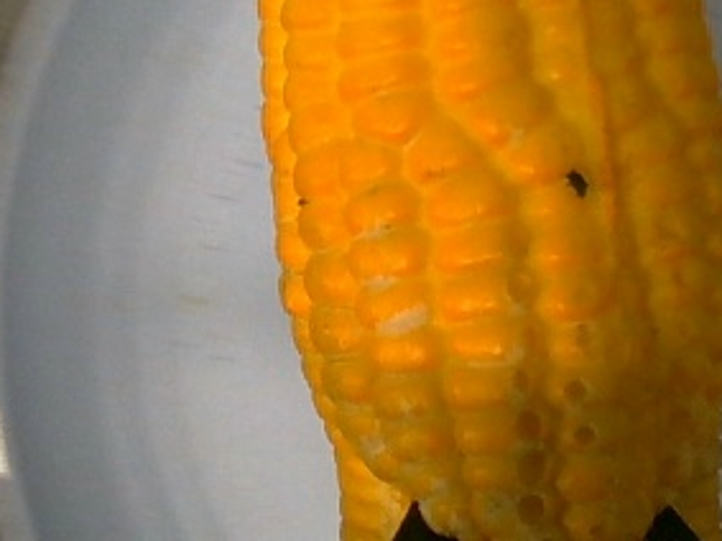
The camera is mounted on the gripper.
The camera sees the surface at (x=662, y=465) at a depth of 8.8cm.
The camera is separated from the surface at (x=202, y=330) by 19.2cm.
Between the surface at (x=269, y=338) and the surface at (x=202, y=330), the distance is 1.3cm.
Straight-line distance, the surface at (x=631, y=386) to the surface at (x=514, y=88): 2.7cm.
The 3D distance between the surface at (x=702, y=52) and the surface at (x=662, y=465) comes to 3.9cm.
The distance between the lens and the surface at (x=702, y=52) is 9.4cm.
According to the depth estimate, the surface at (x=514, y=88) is 8.6cm from the camera.
